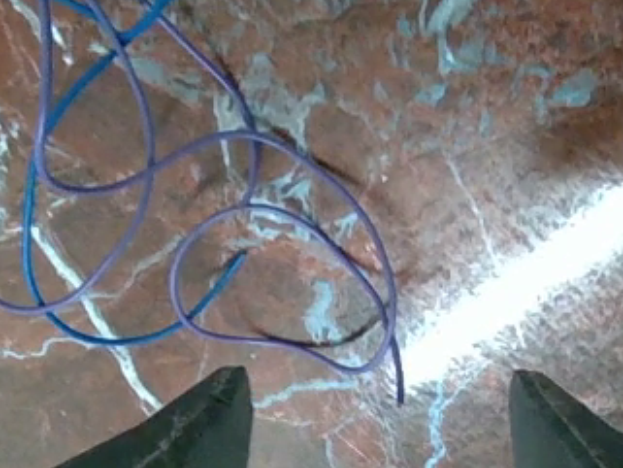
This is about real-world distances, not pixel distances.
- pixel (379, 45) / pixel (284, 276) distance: 7.2 centimetres
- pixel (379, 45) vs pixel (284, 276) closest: pixel (379, 45)
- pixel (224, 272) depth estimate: 22.4 centimetres
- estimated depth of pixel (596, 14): 15.8 centimetres
